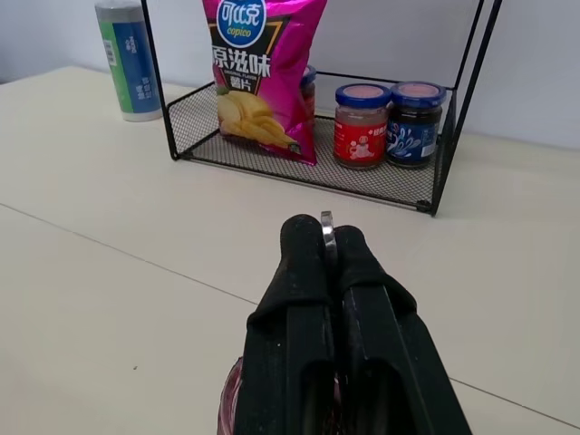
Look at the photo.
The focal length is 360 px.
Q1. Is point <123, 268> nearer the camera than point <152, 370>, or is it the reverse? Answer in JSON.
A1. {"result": "point <152, 370>"}

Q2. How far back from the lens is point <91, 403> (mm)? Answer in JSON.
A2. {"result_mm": 192}

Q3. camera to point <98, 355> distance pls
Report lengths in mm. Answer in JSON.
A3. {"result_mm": 214}

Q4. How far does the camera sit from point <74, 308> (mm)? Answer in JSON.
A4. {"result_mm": 242}

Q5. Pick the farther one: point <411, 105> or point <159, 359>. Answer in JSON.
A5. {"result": "point <411, 105>"}

